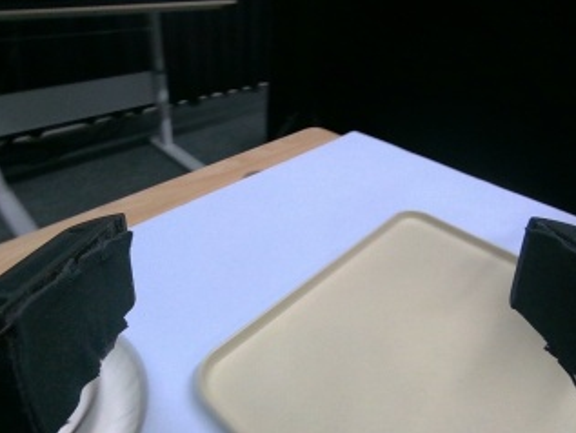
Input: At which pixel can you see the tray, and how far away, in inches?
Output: (x=407, y=344), 14.6 inches
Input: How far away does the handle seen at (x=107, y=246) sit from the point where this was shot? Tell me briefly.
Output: This photo doesn't show any handle.
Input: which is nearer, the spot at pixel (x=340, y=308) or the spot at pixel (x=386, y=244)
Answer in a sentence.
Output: Between the spot at pixel (x=340, y=308) and the spot at pixel (x=386, y=244), the one that comes first in depth is the spot at pixel (x=340, y=308).
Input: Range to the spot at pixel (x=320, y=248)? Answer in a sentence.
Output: The spot at pixel (x=320, y=248) is at a depth of 19.0 inches.
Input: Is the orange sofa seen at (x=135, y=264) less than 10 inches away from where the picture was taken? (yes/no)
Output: I can't spot any orange sofa.
